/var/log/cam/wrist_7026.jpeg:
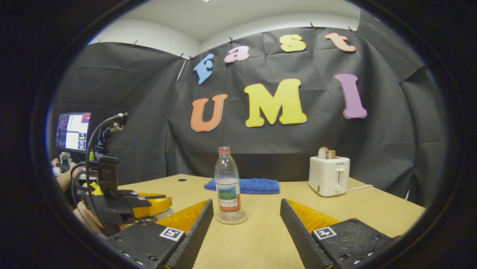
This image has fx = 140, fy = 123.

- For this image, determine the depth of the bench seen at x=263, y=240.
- ~20.5 cm
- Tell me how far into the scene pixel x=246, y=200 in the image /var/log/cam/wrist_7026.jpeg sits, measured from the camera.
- ~46.5 cm
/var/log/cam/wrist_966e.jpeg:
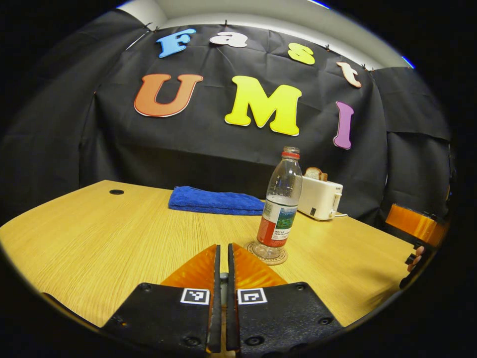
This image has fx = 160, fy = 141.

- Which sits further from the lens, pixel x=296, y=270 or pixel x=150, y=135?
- Pixel x=150, y=135
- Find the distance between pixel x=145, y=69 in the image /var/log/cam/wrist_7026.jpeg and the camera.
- ~103.9 cm
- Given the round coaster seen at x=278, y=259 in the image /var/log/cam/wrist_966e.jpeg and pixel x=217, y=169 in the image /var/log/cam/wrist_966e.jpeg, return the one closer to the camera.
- The round coaster seen at x=278, y=259 in the image /var/log/cam/wrist_966e.jpeg
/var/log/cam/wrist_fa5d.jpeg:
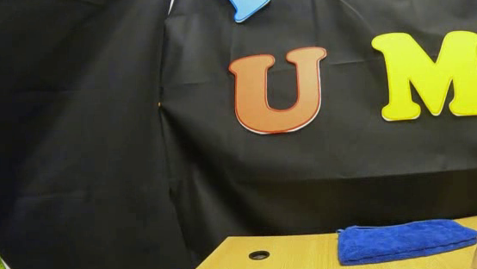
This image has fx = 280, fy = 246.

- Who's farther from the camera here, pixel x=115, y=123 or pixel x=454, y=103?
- Pixel x=115, y=123
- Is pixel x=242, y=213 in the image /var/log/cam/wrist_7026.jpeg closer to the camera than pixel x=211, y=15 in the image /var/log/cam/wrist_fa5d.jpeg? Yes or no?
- Yes
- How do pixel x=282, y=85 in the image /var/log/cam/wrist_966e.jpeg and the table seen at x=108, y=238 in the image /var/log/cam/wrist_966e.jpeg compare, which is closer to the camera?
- The table seen at x=108, y=238 in the image /var/log/cam/wrist_966e.jpeg
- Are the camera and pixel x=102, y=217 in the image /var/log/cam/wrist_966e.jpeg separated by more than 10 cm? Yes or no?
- Yes
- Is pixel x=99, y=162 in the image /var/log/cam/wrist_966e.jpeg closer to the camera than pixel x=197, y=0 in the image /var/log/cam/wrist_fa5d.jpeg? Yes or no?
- Yes
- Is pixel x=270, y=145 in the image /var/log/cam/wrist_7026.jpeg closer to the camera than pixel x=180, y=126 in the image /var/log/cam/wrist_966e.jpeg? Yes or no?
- No
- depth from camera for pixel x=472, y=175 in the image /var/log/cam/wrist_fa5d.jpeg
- ~51.7 cm
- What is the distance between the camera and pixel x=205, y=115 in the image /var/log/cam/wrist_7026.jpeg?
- ~99.6 cm
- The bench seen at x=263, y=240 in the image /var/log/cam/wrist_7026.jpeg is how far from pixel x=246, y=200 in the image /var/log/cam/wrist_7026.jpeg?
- ~26.2 cm
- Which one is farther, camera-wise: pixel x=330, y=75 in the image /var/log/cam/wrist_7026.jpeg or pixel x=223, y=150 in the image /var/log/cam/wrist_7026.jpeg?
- Pixel x=330, y=75 in the image /var/log/cam/wrist_7026.jpeg
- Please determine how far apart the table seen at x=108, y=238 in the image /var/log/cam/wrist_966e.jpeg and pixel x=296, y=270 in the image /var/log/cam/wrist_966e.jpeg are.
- ~32.3 cm
